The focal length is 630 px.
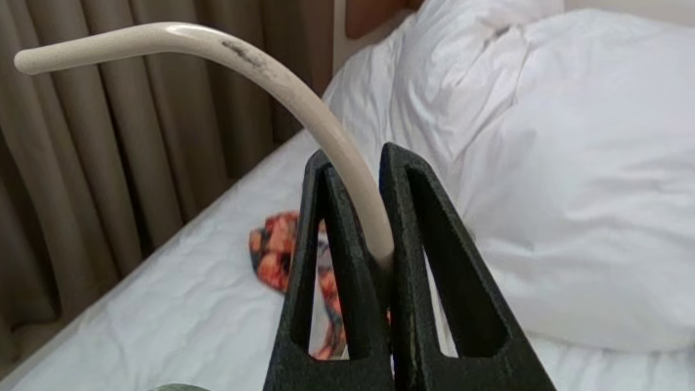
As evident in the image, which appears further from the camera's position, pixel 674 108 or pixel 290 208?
pixel 290 208

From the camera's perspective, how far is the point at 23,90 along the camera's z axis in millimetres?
1536

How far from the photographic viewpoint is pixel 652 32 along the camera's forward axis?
110.6 centimetres

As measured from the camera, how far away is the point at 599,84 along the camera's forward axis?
1.057 metres

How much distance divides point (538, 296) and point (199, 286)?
61.7 cm

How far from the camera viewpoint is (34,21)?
1.593 m

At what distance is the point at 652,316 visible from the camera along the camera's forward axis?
0.983 m

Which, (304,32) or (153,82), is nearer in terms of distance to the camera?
(153,82)

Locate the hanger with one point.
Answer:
(259, 66)

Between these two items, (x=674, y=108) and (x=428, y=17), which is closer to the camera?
(x=674, y=108)

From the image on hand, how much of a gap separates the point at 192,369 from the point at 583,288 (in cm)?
65.2

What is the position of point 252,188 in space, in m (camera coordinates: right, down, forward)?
(-0.220, -0.018, 1.443)

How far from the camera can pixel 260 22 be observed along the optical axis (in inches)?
85.51

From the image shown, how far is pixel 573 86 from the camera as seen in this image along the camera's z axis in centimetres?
106.6

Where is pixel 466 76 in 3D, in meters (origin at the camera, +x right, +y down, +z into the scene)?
(0.208, -0.209, 1.106)

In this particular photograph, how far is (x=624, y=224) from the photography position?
98.0 cm

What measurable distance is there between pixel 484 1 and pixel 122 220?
1260 mm
